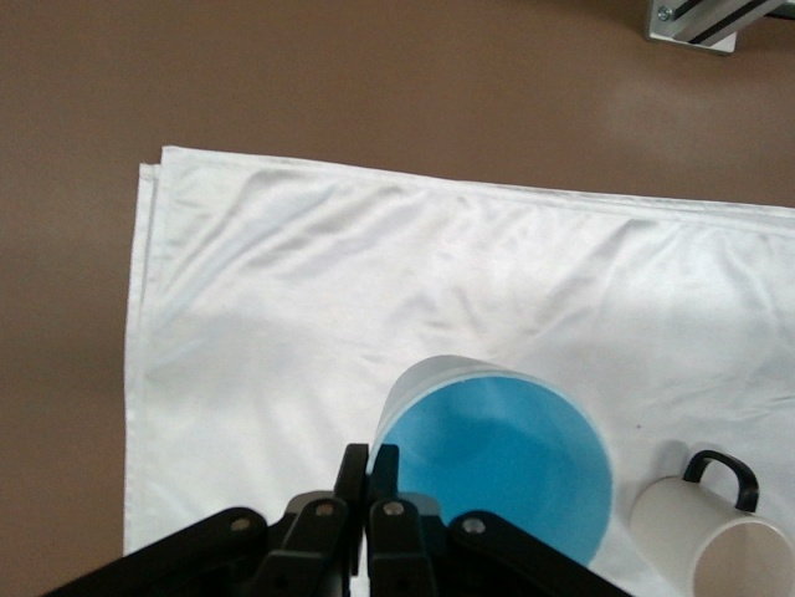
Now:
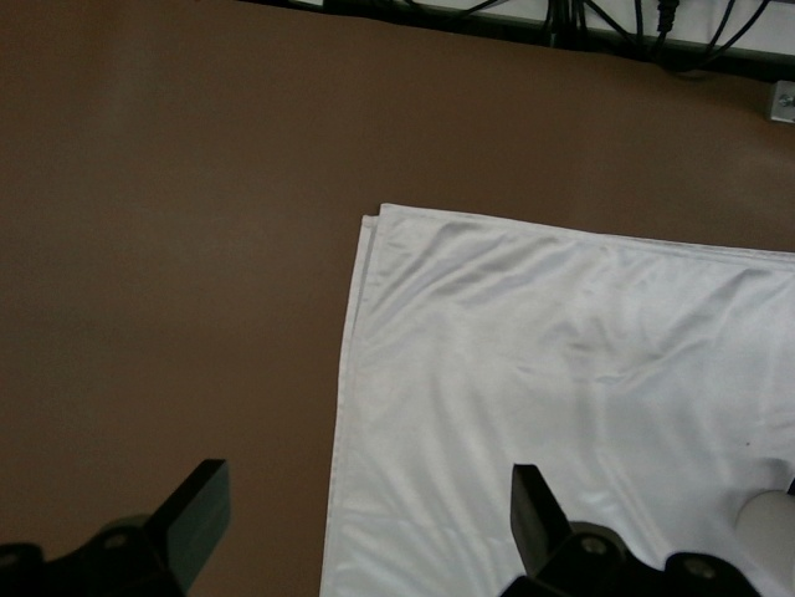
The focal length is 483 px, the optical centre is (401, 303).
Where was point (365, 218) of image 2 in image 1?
[143, 167]
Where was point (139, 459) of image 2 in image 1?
out of view
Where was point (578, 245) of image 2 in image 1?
[430, 196]
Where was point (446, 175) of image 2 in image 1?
[252, 108]
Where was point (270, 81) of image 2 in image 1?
out of view
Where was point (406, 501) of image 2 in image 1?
hidden
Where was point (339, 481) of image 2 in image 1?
[136, 525]
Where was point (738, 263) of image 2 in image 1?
[620, 212]
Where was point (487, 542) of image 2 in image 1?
hidden
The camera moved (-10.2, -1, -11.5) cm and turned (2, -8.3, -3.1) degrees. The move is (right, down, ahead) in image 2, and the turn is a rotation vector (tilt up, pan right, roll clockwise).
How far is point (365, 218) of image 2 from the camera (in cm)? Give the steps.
Match in image 1: (143, 167)
Lens distortion: small
Without the rotation = (143, 167) rotated by (-2, 8.3, 3.1) degrees = (235, 182)
Parallax in x = 235 - 365 = -130 px
Pixels from centre = 235 - 401 = -166 px
Depth = (focal length * move right - pixels from centre * move ahead) / parallax = (483 * (-10.2) - (-166) * (-11.5)) / (-130) = (-4926.6 - 1909) / (-130) = -6835.6 / (-130) = 52.6 cm
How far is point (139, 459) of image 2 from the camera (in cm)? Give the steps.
Match in image 1: out of view, so can't triangulate
Estimated depth: about 53.6 cm
